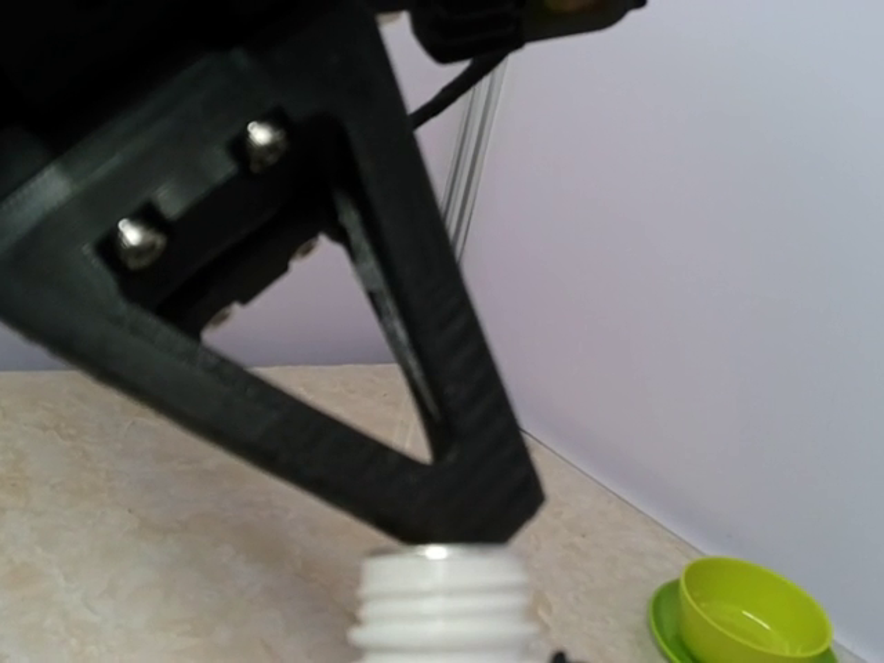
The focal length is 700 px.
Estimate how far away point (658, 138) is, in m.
0.703
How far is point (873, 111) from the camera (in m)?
0.524
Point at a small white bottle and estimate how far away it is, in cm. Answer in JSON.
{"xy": [439, 604], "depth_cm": 8.4}
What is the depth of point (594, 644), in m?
0.461
